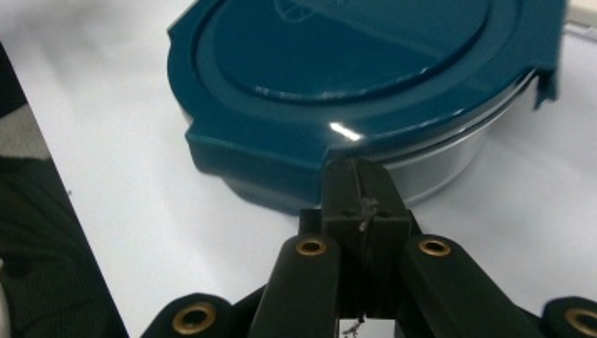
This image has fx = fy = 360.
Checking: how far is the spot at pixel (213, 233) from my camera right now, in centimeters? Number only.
17.6
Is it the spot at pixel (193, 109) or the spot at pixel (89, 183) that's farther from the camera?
spot at pixel (89, 183)
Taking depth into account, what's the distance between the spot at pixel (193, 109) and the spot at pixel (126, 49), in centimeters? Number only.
22.0
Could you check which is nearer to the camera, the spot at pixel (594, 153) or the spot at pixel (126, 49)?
spot at pixel (594, 153)
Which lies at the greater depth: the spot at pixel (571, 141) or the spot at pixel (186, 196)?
spot at pixel (186, 196)
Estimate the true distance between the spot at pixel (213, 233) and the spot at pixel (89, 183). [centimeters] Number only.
9.5
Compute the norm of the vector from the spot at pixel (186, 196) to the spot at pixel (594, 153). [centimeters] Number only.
19.4
